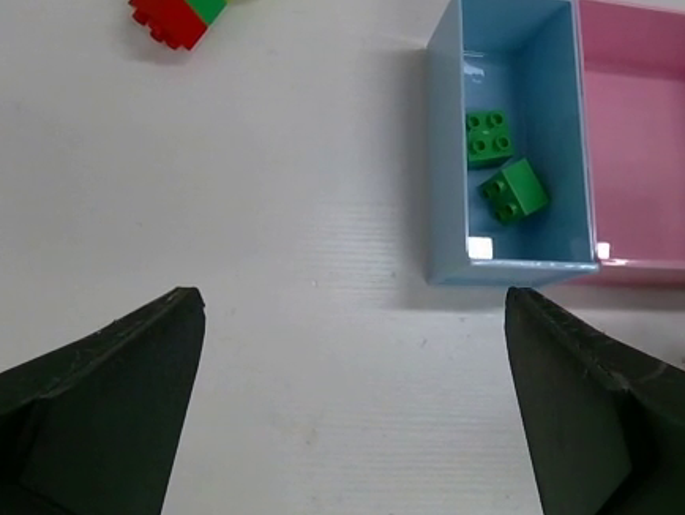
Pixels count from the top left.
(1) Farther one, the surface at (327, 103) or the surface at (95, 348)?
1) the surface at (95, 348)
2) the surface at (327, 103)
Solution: 2) the surface at (327, 103)
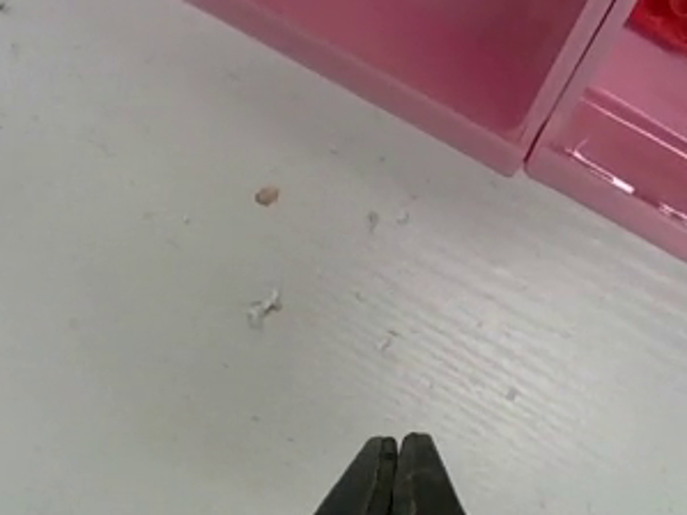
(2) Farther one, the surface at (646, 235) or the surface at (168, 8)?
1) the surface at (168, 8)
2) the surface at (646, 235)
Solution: 1) the surface at (168, 8)
